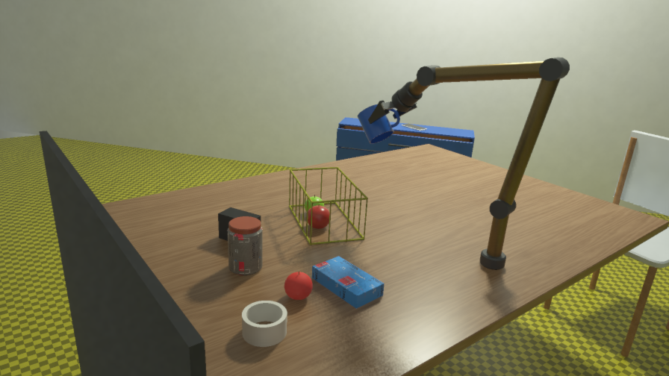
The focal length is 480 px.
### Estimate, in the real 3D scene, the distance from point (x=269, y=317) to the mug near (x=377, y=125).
Approx. 67.8 centimetres

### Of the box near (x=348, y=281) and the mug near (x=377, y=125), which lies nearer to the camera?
The box

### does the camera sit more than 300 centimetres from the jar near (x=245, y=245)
No

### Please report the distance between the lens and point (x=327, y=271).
Approx. 119.5 centimetres

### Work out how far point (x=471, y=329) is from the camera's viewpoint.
Approx. 106.5 centimetres

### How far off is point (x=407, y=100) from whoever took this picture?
Approx. 133.8 centimetres

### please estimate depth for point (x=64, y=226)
Approx. 135.4 centimetres

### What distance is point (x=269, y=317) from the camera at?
Approx. 105.0 centimetres

